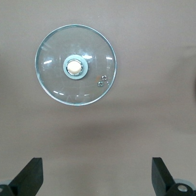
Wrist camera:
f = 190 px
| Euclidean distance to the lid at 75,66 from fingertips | 37.7 cm |
